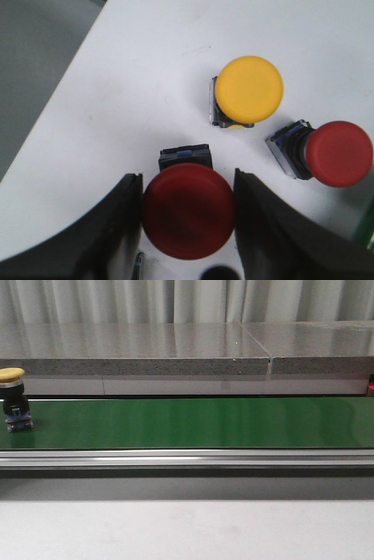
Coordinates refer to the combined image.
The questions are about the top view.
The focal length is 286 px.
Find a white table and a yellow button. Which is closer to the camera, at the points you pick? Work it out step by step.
White table: pixel (117, 87), depth ≈ 23.1 cm
Yellow button: pixel (248, 88), depth ≈ 15.9 cm
Comparison: 15.9 < 23.1
Closer: yellow button
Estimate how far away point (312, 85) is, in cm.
23.6
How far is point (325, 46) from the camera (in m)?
0.237
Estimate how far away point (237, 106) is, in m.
0.158
